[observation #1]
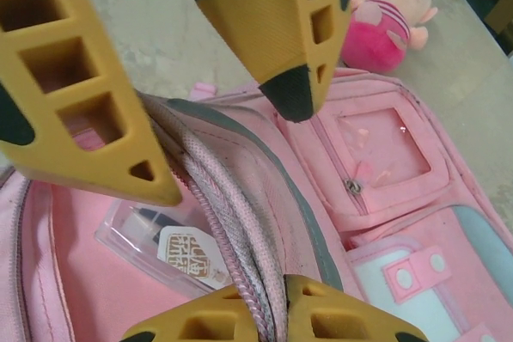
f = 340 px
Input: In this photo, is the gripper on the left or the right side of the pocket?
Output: Left
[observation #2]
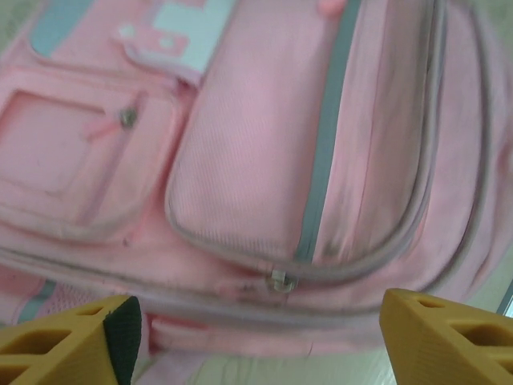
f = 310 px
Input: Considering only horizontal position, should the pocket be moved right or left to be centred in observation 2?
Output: Right
